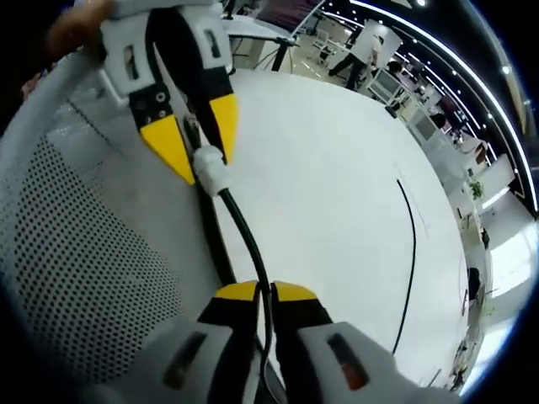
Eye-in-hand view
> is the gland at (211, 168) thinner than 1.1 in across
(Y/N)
Y
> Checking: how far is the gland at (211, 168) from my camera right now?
3.8 in
